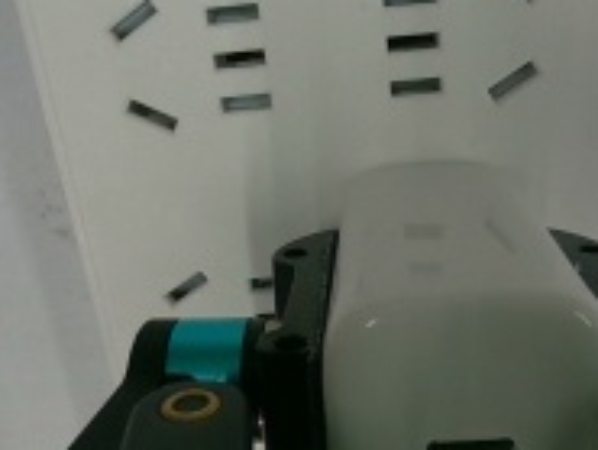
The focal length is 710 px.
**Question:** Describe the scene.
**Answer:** A pale, flat panel with rows of small rectangular slots, some of them angled, fills much of the view. In front of it is a smooth, whitish rounded object between black parts, with a teal cylindrical piece at the lower left. A plain grey surface shows along the left edge.

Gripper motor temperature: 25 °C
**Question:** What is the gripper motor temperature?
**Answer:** 25 °C

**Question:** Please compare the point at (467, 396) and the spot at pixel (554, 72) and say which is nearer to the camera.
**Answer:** The point at (467, 396).

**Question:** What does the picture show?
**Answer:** A close view of a slotted white panel behind a pale rounded object and black mechanical parts, one with a teal section.

